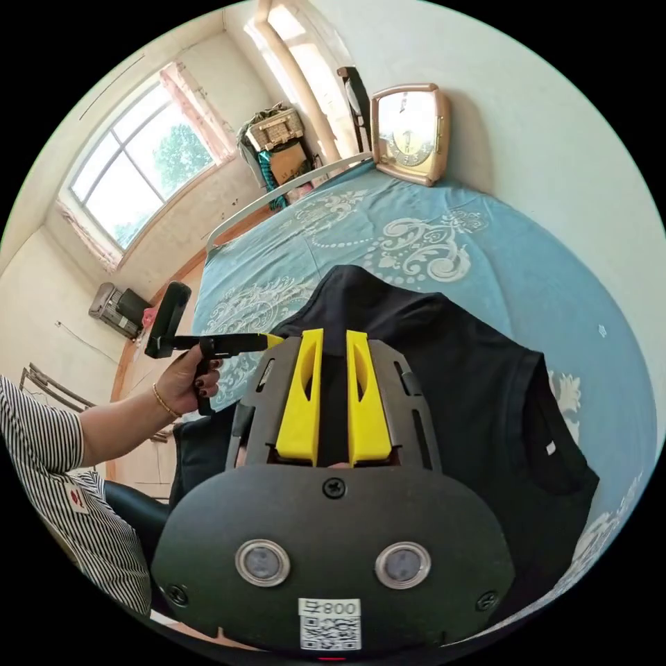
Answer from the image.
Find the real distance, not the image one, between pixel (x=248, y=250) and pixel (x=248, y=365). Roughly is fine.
Best guess: 22 inches.
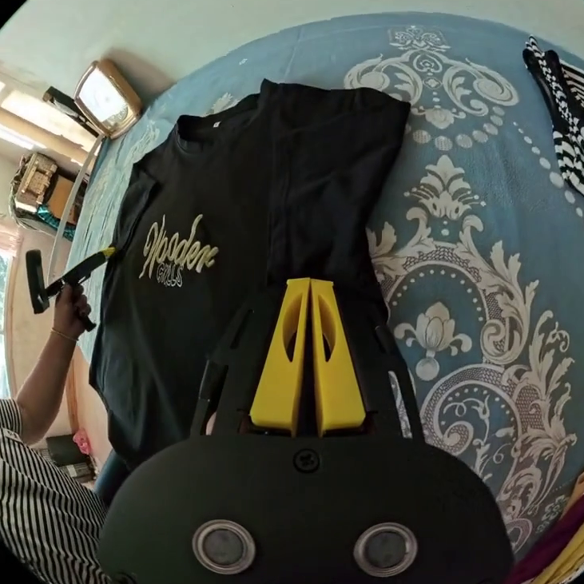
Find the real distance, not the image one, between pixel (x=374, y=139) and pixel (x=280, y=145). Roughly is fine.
Best guess: 5 inches.
